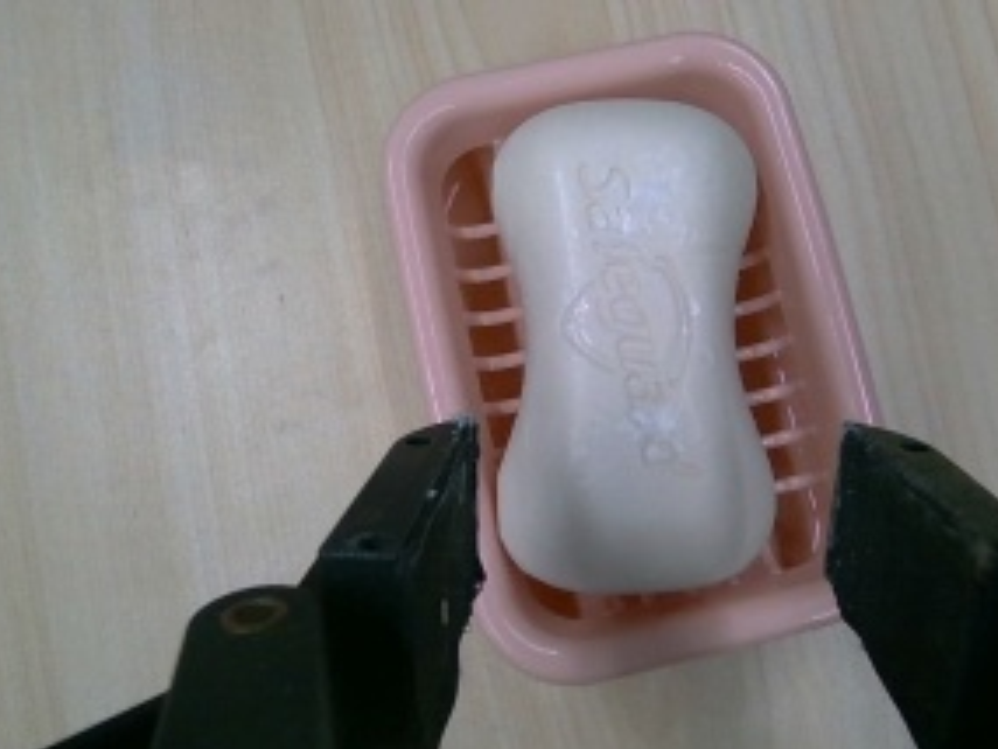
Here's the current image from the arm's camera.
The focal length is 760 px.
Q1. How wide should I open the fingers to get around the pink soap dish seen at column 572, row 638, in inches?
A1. That'd be about 3 in.

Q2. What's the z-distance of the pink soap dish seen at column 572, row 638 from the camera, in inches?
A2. About 6 in from the camera.

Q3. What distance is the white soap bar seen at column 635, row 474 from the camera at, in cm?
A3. I'd estimate 13 cm.

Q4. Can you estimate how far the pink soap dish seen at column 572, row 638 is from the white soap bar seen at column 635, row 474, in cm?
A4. Roughly 4 cm.

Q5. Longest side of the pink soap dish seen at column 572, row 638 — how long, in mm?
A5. Around 119 mm, longest side.

